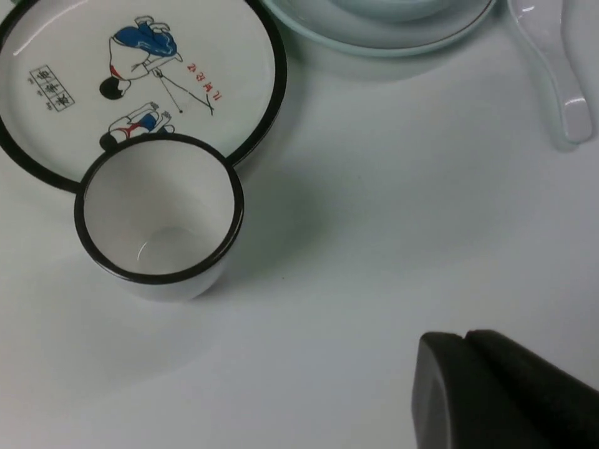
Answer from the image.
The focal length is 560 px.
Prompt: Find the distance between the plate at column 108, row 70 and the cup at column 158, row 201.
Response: approximately 0.121 m

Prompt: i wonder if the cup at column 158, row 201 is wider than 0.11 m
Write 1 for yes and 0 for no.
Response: 0

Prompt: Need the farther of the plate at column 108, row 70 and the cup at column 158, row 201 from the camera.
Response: the plate

